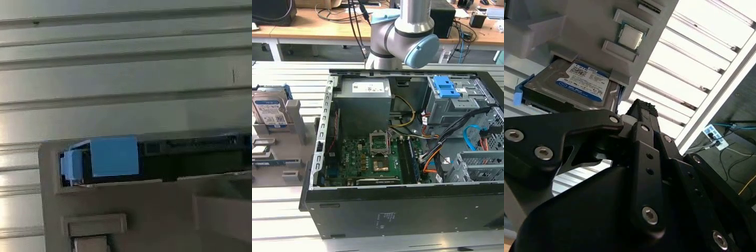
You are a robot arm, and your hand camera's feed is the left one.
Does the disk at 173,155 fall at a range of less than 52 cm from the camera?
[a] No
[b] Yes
b
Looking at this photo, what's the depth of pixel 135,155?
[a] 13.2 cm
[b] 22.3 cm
b
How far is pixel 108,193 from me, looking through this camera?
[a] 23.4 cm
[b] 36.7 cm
b
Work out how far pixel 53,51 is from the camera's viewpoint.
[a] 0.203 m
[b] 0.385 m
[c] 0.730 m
b
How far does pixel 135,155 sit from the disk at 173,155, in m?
0.023 m
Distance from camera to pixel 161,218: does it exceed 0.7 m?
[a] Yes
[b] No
b
